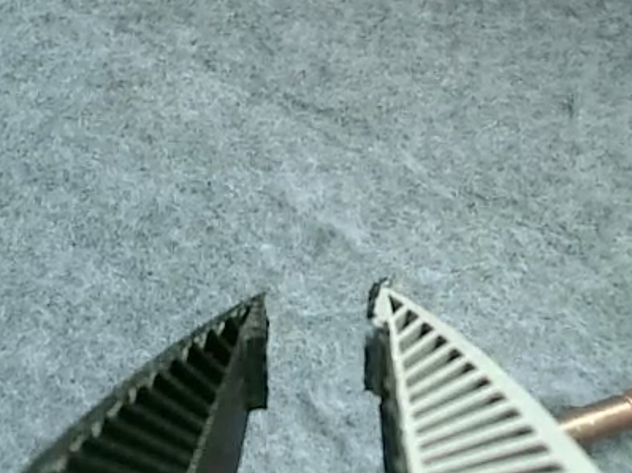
1. The spot at x=349, y=274: more than 0.5 meters from the lens or not? Answer yes or no.
No
2. The spot at x=414, y=329: more than 0.085 meters from the lens or not? Answer yes or no.
Yes
3. The spot at x=274, y=269: more than 0.5 meters from the lens or not? Answer yes or no.
No
